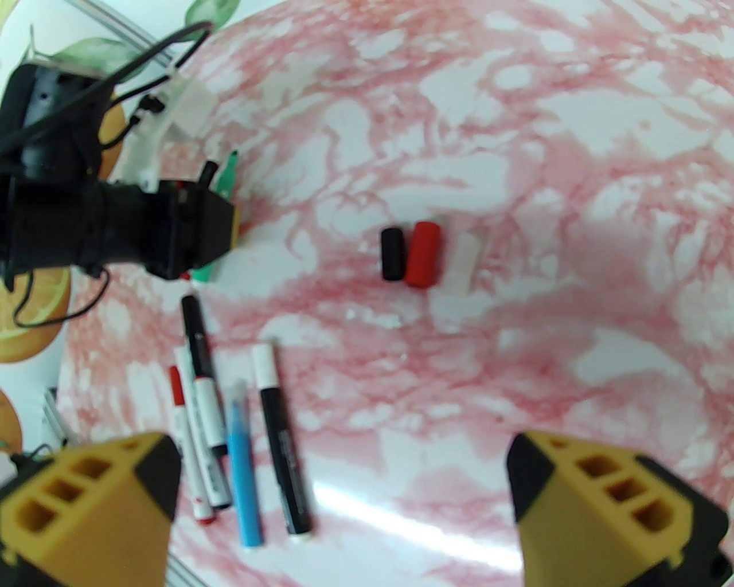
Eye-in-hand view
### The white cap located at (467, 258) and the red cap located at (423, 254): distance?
2.7cm

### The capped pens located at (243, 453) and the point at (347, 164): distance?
22.7cm

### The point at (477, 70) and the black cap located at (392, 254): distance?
16.0cm

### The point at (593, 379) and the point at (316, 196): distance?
22.8cm

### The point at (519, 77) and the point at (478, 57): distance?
4.2cm

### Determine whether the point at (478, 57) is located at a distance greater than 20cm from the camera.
yes

